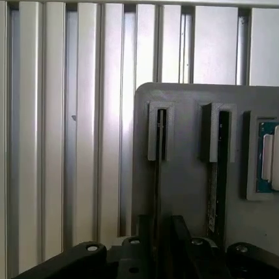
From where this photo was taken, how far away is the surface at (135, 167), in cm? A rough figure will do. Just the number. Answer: 17
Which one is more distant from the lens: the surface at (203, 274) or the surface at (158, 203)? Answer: surface at (158, 203)
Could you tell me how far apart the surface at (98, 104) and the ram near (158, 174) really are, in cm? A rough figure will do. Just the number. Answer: 7
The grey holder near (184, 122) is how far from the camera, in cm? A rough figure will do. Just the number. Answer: 17
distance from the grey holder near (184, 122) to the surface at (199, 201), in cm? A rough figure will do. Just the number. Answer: 6
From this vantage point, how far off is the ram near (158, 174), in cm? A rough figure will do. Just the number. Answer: 16
